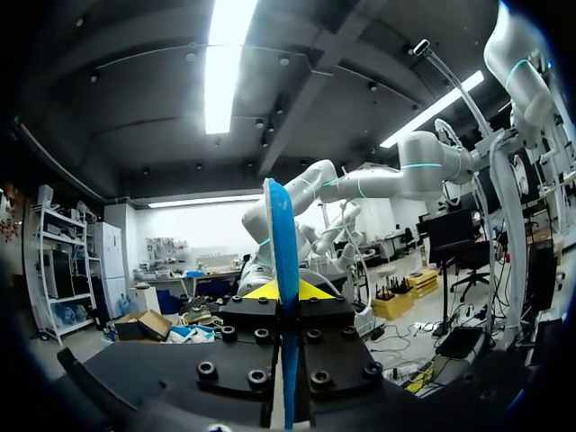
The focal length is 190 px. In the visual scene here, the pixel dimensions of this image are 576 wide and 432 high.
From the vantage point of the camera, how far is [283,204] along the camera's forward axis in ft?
0.29

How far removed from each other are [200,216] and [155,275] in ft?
6.19

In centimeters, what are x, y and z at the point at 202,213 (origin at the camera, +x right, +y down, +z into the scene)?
(-221.5, 7.0, 445.2)

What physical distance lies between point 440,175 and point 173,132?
12.425 ft

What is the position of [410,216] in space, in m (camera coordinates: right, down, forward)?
(4.429, 0.201, 5.970)

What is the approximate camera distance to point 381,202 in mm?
5883

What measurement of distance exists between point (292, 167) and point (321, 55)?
3536 mm

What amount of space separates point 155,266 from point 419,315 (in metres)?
5.11

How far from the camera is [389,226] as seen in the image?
5714mm

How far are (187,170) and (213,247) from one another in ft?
6.59

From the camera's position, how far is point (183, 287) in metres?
3.46

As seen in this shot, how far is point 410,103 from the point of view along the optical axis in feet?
9.66

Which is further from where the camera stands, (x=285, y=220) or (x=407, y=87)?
(x=407, y=87)

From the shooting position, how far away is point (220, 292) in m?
3.48

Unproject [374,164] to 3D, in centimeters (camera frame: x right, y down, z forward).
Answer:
(219.7, -121.0, 448.2)

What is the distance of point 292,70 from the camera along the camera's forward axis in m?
2.18

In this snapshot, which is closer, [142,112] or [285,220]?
[285,220]

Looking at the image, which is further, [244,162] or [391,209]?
[391,209]

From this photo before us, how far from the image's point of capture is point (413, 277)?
210.1cm

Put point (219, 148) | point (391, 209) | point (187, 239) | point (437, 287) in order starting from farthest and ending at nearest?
1. point (391, 209)
2. point (187, 239)
3. point (219, 148)
4. point (437, 287)

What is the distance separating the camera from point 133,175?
353.2 cm

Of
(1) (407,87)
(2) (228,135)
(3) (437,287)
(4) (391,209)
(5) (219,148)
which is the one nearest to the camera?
(3) (437,287)

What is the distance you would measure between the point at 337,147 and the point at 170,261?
196.50 inches
